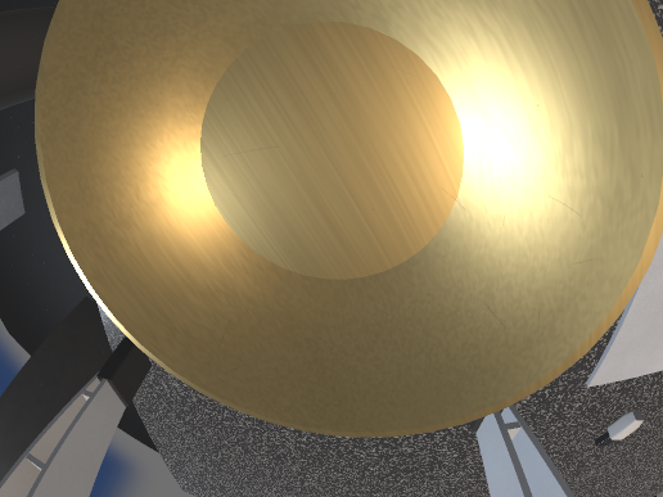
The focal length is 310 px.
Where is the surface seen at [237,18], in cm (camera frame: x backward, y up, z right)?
(-4.8, 4.6, -2.0)

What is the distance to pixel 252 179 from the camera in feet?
0.23

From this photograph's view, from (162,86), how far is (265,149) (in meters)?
0.03

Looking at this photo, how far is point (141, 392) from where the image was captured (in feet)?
0.58

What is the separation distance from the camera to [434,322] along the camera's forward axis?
0.07 metres

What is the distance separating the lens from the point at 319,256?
0.253 ft

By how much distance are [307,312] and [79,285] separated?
1.81 m

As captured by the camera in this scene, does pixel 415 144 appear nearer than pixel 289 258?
Yes

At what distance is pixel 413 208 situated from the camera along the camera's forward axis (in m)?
0.07

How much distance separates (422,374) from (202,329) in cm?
5.7

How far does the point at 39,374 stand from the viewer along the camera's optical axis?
0.87 metres

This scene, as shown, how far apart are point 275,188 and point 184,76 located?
3.4 centimetres

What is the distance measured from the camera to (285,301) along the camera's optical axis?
3.20 inches

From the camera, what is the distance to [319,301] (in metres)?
0.08

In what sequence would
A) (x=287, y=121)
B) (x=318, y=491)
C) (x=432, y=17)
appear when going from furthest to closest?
1. (x=318, y=491)
2. (x=287, y=121)
3. (x=432, y=17)

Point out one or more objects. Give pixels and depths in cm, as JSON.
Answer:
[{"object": "USB stick", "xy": [621, 428], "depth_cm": 9.0}, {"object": "bowl", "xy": [359, 172], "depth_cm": 6.4}]

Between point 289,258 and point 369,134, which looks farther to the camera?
point 289,258

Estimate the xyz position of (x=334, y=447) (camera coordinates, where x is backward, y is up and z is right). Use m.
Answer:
(-0.147, -0.110, 0.000)
